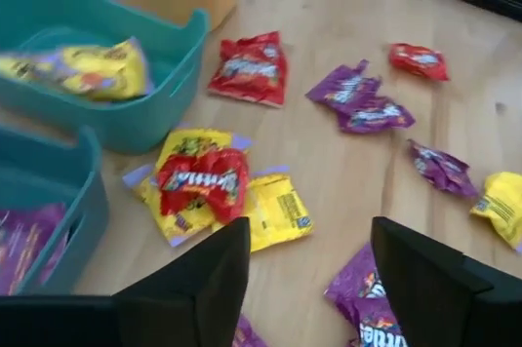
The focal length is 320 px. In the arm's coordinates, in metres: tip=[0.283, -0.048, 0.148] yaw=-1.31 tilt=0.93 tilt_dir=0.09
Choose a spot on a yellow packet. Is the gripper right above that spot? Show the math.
Yellow packet: pixel (501, 205)
Spot straight below the gripper: (254, 312)
Error right in the image ≈ 0.233 m
Error up in the image ≈ 0.099 m
Image right, in the arm's axes = (cos(yaw), sin(yaw)) = (cos(-1.31), sin(-1.31)) = (0.258, -0.966)
Image up, in the arm's axes = (-sin(yaw), cos(yaw)) = (0.966, 0.258)
Move = error right · image right + error up · image up = 0.233 · (0.258, -0.966) + 0.099 · (0.966, 0.258) = (0.156, -0.200) m
Target = tip + move = (0.283, -0.048) + (0.156, -0.200) = (0.439, -0.248) m
Distance to move = √(0.156² + (-0.200)²) = 0.254 m
Lined up (within 0.02 m)? 0.254 ≥ 0.02, so no
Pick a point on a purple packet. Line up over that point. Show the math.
Purple packet: pixel (443, 170)
Spot straight below the gripper: (254, 312)
Error right in the image ≈ 0.188 m
Error up in the image ≈ 0.140 m
Image right, in the arm's axes = (cos(yaw), sin(yaw)) = (cos(-1.31), sin(-1.31)) = (0.258, -0.966)
Image up, in the arm's axes = (-sin(yaw), cos(yaw)) = (0.966, 0.258)
Move = error right · image right + error up · image up = 0.188 · (0.258, -0.966) + 0.140 · (0.966, 0.258) = (0.184, -0.145) m
Target = tip + move = (0.283, -0.048) + (0.184, -0.145) = (0.467, -0.193) m
Distance to move = √(0.184² + (-0.145)²) = 0.234 m
Lined up before moving (within 0.02 m)? 0.234 ≥ 0.02, so no
